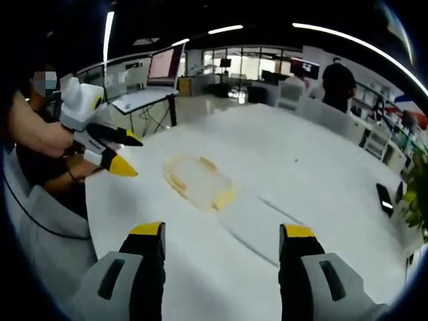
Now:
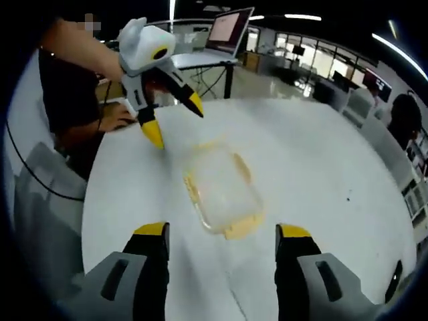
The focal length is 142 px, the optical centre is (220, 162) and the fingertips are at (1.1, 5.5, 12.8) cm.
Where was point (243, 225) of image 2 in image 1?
[222, 197]
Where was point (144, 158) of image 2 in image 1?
[126, 187]
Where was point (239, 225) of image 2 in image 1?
[220, 199]
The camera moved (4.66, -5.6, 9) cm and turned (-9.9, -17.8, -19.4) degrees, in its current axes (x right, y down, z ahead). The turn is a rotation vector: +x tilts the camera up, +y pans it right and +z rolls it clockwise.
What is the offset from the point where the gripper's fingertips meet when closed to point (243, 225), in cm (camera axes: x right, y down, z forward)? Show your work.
In image 1: (222, 197)
Lens distortion: too large to triangulate
Depth by eye ≈ 20.2 cm
Right of the camera ≈ 3.5 cm
Down from the camera ≈ 9.6 cm
Offset = (right, down, depth) - fingertips = (3.5, 9.6, 20.2) - (1.1, 5.5, 12.8) = (2.4, 4.1, 7.4) cm
Is that point where the fingertips would close? no
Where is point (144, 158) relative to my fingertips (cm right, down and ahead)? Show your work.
In image 1: (126, 187)
Lens distortion: too large to triangulate
Depth by eye ≈ 27.8 cm
Right of the camera ≈ -16.5 cm
Down from the camera ≈ -0.9 cm
Offset = (right, down, depth) - fingertips = (-16.5, -0.9, 27.8) - (1.1, 5.5, 12.8) = (-17.6, -6.4, 15.0) cm
Is that point where the fingertips would close? no
